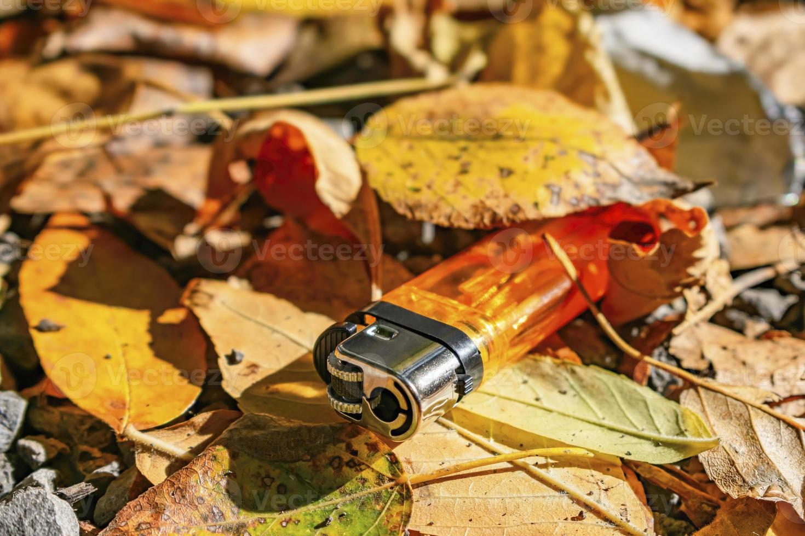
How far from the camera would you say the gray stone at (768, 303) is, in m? 0.216 m
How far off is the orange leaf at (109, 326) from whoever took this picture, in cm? 20.6 cm
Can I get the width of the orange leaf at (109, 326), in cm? 2.9 cm
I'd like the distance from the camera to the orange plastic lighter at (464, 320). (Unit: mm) 183 mm
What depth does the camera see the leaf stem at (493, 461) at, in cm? 17.7 cm
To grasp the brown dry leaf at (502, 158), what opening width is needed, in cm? 2.7 cm
